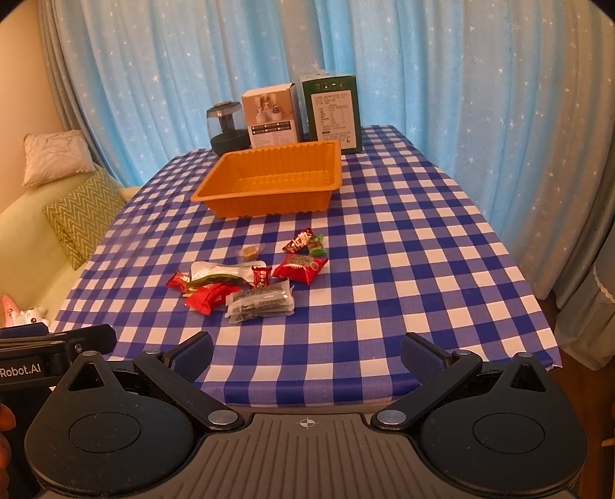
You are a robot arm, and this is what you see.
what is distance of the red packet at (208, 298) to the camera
35.8 cm
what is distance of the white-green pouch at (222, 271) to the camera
39.5 cm
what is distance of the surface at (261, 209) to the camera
51.5 cm
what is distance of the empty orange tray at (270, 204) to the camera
50.5 cm
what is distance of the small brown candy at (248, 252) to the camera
44.3 cm
